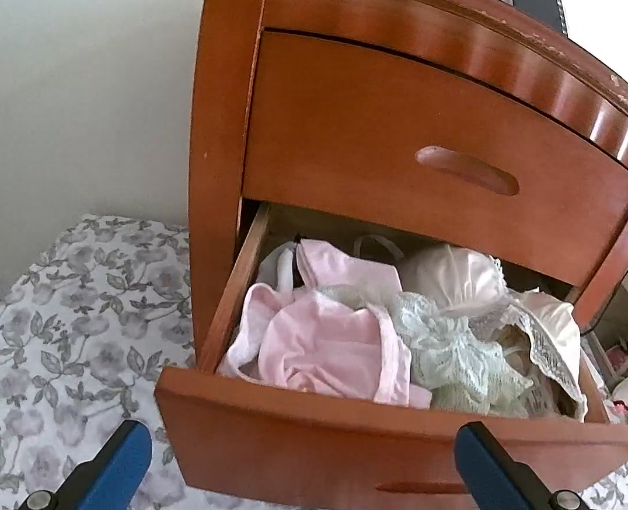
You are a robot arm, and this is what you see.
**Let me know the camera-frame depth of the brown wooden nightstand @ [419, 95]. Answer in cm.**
25 cm or so.

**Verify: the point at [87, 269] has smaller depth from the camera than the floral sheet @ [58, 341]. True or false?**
False

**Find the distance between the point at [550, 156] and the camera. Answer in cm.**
The point at [550, 156] sits about 26 cm away.

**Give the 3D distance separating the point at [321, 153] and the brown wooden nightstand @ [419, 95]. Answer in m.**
That's roughly 0.09 m.

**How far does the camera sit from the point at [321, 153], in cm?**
Roughly 28 cm.

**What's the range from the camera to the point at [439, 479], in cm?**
19 cm.

